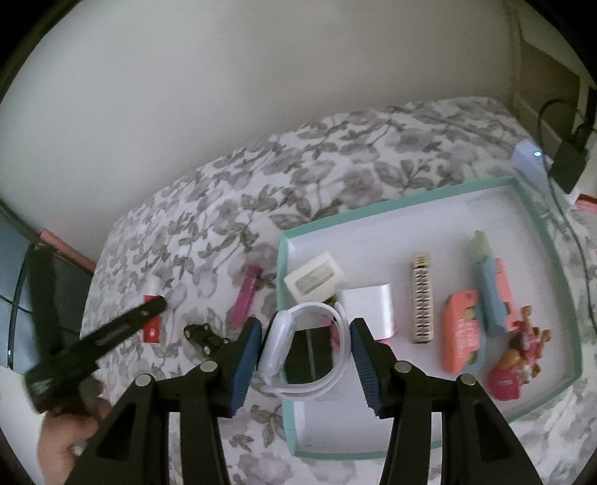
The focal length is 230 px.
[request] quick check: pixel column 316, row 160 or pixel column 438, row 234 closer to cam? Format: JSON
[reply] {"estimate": "pixel column 438, row 234"}
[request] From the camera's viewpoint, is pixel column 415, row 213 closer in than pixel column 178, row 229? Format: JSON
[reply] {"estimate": true}
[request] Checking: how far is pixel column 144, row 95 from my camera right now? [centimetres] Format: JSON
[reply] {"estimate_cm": 32.8}
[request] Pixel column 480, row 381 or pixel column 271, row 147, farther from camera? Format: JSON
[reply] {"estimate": "pixel column 271, row 147"}
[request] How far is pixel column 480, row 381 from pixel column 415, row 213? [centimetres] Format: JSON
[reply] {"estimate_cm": 18.7}
